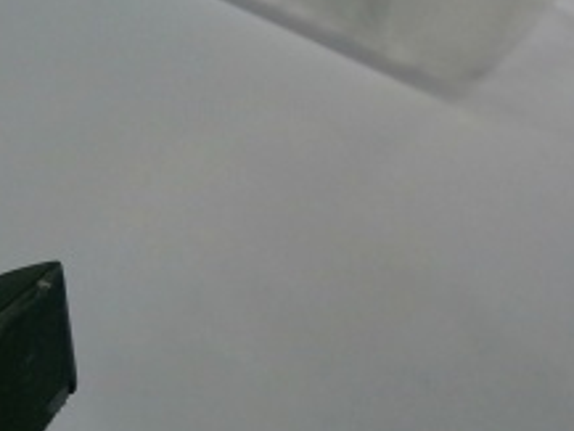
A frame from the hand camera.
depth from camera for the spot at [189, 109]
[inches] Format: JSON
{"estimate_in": 11.7}
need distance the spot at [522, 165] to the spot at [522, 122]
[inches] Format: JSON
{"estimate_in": 1.3}
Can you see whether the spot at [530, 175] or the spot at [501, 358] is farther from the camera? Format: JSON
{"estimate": "spot at [530, 175]"}
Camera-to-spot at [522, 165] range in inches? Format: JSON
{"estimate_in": 11.0}
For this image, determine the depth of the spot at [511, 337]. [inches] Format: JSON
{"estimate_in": 8.4}
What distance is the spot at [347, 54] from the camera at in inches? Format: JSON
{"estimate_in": 13.2}
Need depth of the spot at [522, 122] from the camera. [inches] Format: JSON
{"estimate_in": 11.8}
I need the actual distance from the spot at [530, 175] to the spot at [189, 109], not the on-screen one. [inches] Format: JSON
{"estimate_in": 6.7}
